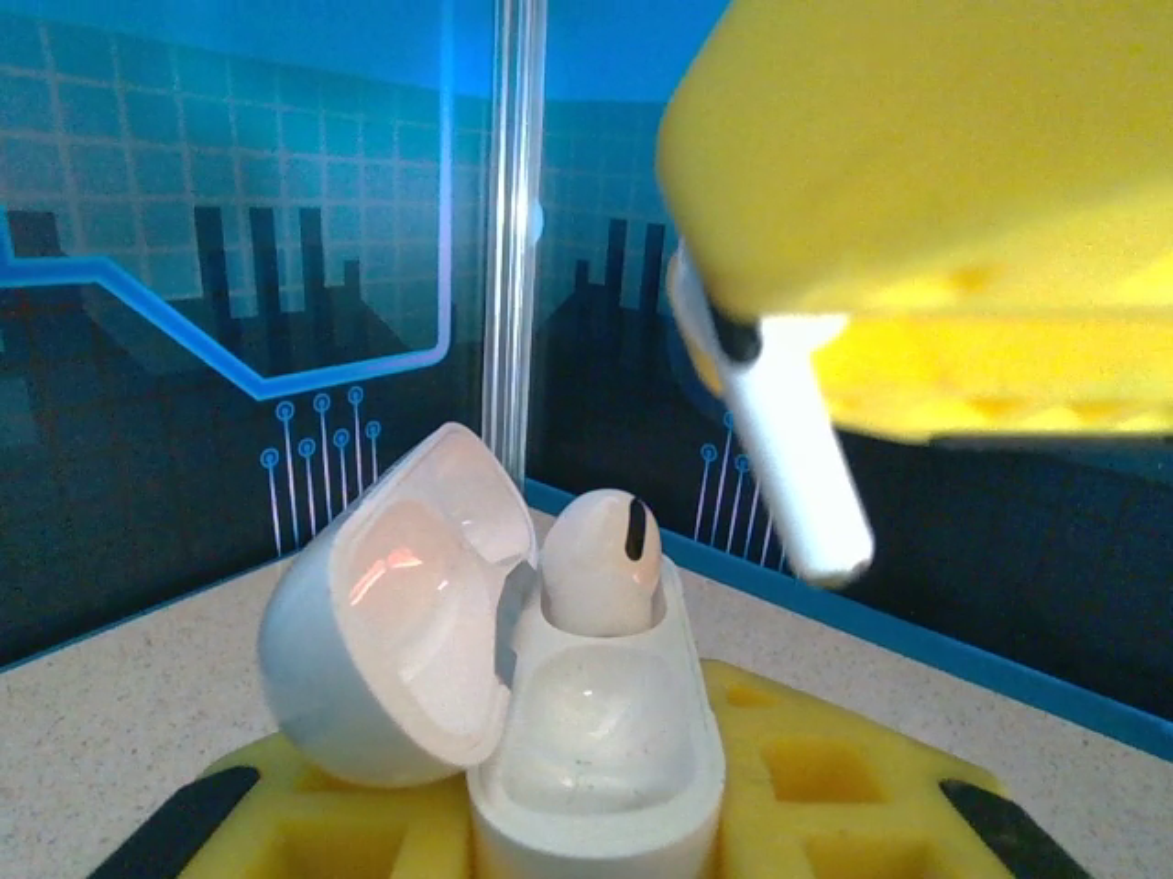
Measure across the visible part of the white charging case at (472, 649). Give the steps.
Real size ≈ 3.7 cm
Opposite edges: (311, 541), (718, 814)
Apparent size = sqrt((718 - 311)^2 + (814 - 541)^2) = 490 px
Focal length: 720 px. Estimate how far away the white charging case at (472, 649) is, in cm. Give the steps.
Distance = focal length * real size / apparent size = 720 * 3.7 / 490 = 5.4 cm
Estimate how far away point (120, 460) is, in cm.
52.3
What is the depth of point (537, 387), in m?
0.815
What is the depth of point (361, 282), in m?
0.651
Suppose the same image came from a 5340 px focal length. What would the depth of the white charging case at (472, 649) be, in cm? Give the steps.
Distance = focal length * real size / apparent size = 5340 * 3.7 / 490 = 40.3 cm
